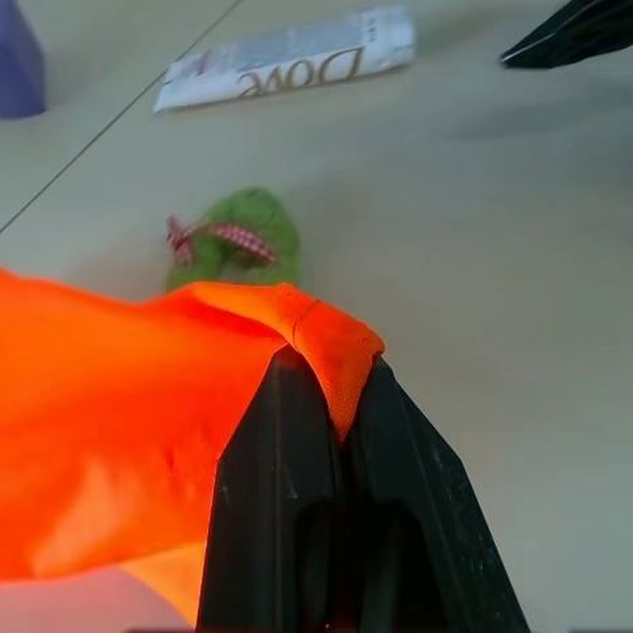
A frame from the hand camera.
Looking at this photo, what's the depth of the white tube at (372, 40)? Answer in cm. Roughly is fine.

I'd say 30 centimeters.

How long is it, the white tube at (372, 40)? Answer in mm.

Looks like 163 millimeters.

